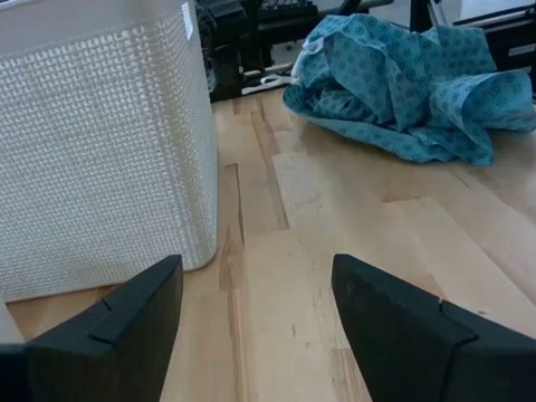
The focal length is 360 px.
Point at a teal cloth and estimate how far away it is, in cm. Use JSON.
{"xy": [403, 88], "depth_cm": 37.7}
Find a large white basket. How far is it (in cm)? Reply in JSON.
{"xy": [40, 141], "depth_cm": 25.1}
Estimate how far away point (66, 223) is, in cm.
29.0
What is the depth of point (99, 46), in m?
0.22
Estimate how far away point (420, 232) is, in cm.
29.5
